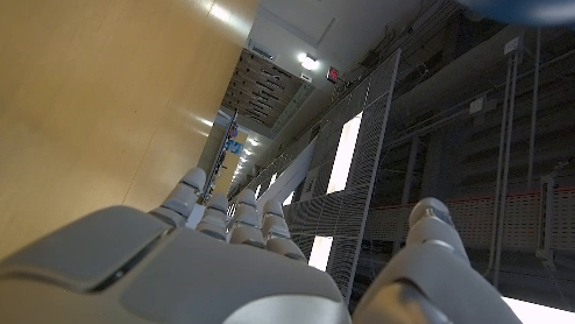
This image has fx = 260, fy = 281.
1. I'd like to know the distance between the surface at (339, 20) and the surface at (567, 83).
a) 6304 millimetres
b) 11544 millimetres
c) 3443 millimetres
c
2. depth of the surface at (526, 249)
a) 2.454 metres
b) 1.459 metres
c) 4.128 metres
b
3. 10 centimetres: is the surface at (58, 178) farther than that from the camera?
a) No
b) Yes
b
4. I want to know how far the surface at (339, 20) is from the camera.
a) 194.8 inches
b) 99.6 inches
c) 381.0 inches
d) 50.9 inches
a
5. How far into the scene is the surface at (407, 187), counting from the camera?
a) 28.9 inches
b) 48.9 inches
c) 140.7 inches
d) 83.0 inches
c
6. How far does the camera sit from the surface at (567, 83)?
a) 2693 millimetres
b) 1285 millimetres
a
